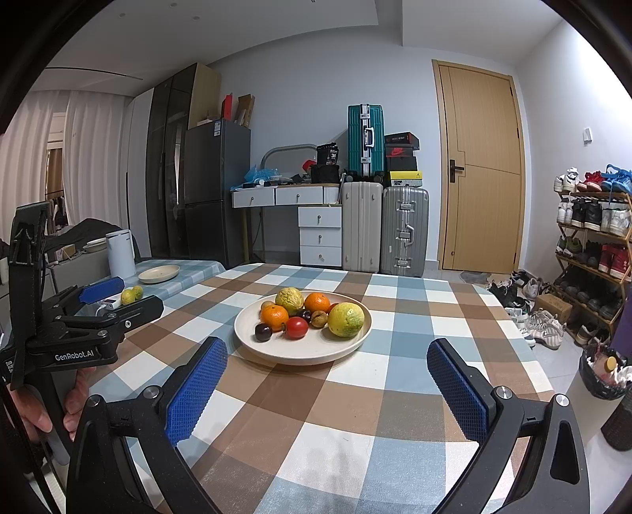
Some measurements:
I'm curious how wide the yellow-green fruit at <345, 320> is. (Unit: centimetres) Approximately 4.9 cm
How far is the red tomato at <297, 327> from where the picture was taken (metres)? Approximately 0.321 m
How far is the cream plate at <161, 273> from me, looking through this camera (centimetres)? Approximately 85.5 cm
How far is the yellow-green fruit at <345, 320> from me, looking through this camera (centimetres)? Approximately 31.5 cm
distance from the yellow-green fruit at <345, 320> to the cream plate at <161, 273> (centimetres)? Approximately 90.8 cm
